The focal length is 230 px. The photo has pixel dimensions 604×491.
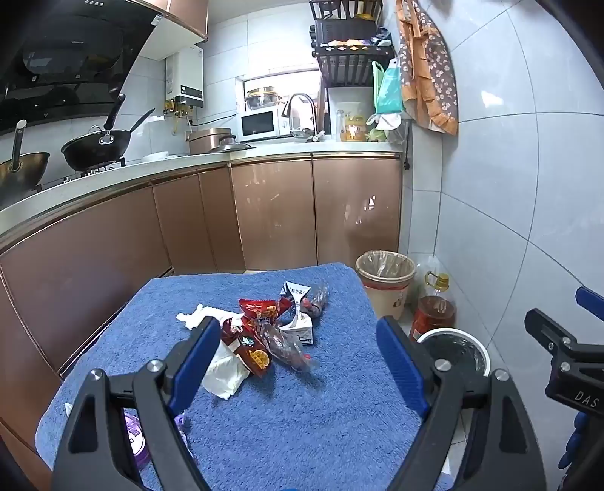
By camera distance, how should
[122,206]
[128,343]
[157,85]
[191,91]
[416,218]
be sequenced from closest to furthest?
[128,343] → [122,206] → [416,218] → [157,85] → [191,91]

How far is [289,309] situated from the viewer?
41.4 centimetres

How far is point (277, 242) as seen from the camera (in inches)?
52.12

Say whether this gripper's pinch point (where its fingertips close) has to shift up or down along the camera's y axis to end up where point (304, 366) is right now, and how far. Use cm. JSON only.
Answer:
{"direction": "down", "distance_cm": 10.7}

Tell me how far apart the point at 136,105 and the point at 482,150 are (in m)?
1.743

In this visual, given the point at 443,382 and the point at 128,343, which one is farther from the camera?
the point at 128,343

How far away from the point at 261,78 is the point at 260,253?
4.670 ft

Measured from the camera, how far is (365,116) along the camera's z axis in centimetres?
140.8

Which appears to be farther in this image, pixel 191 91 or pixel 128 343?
pixel 191 91

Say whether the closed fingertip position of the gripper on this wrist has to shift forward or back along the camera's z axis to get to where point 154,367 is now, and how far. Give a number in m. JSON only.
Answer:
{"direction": "back", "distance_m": 0.064}

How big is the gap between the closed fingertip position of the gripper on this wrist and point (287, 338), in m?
0.246

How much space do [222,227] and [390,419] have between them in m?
1.112

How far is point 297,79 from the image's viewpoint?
56.61 inches

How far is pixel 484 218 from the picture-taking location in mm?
541

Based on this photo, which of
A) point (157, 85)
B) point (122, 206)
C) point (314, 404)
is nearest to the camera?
point (314, 404)

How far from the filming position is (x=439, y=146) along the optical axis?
79.1 centimetres

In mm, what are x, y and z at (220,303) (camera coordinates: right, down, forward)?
(-173, 107, 478)

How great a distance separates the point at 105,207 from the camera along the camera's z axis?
1.510 ft

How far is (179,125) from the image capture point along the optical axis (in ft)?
4.592

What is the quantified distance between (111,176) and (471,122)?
111.2 cm

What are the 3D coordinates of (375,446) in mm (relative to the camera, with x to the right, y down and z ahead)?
(87, 220, 186)

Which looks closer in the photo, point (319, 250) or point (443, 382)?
point (443, 382)

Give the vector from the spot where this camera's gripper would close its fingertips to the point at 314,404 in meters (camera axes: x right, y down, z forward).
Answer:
(0.020, 0.160, 0.125)

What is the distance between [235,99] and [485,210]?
5.954 feet

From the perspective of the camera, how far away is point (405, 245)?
107.9 centimetres

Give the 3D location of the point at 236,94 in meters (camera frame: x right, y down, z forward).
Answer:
(-0.500, -1.268, 1.478)

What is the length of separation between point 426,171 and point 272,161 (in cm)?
75.9
